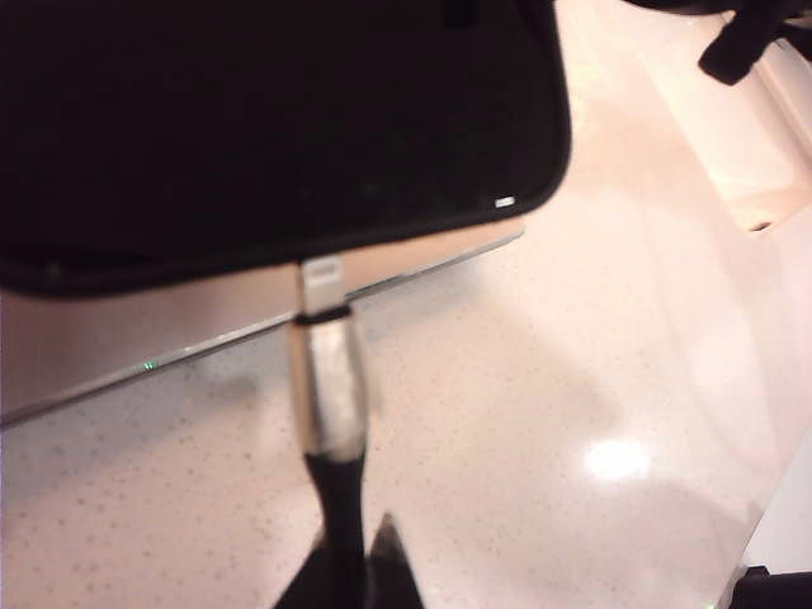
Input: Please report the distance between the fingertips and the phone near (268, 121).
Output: 2.6 inches
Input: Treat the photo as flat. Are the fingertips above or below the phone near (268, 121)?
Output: below
